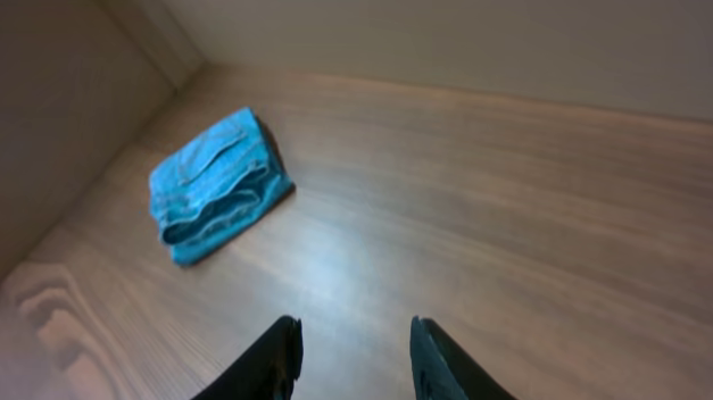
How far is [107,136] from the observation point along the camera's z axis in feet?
2.637

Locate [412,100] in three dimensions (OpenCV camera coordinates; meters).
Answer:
(0.090, -0.161, 0.597)

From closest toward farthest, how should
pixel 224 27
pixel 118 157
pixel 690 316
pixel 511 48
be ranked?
pixel 690 316, pixel 511 48, pixel 224 27, pixel 118 157

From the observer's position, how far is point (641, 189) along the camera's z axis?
1.322ft

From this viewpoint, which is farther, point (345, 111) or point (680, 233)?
point (345, 111)

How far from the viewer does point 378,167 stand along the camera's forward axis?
0.546 m

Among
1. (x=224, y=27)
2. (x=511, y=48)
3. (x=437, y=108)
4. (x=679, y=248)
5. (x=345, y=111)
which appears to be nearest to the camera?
(x=679, y=248)

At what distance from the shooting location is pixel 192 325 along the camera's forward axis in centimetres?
50.6

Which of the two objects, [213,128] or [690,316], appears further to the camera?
[213,128]

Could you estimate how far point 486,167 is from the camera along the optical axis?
48.4 centimetres

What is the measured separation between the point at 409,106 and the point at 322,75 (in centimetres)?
21.7

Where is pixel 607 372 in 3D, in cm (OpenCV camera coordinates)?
(22.5, 15.5, 32.8)

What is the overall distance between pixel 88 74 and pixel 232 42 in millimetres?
296

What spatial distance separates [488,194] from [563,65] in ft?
0.592

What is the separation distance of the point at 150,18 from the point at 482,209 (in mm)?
815

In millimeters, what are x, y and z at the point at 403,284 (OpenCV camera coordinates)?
(55, 100, 436)

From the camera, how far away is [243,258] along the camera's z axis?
538mm

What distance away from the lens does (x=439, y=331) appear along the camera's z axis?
3.14 inches

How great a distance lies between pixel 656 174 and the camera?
40.5 cm

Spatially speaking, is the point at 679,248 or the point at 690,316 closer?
the point at 690,316

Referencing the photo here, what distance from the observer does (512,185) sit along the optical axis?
0.457 metres

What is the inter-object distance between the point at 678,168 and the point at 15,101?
1019 mm

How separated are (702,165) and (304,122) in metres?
0.546
